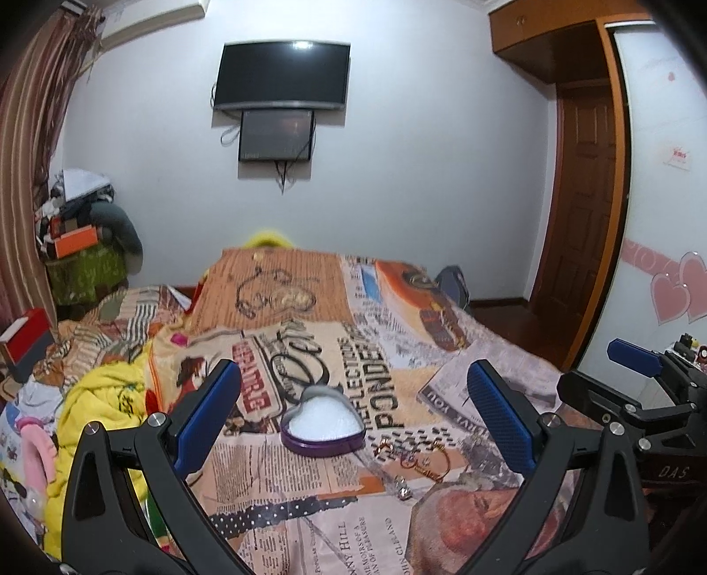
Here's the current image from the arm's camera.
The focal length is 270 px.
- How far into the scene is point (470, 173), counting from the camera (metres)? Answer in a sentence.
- In this image, the depth of point (470, 173) is roughly 1.61 m.
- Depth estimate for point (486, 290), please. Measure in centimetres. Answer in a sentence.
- Measured from the camera, point (486, 290) is 201 cm away.
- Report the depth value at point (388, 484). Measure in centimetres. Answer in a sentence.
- The camera is separated from point (388, 484) by 25 cm.
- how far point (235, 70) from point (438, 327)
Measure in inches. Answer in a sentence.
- In the real scene, point (235, 70) and point (438, 327) are separated by 63 in, point to point.
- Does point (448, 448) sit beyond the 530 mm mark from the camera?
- Nope
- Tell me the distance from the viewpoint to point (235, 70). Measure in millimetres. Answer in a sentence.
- Seen from the camera, point (235, 70) lies at a depth of 1033 mm.
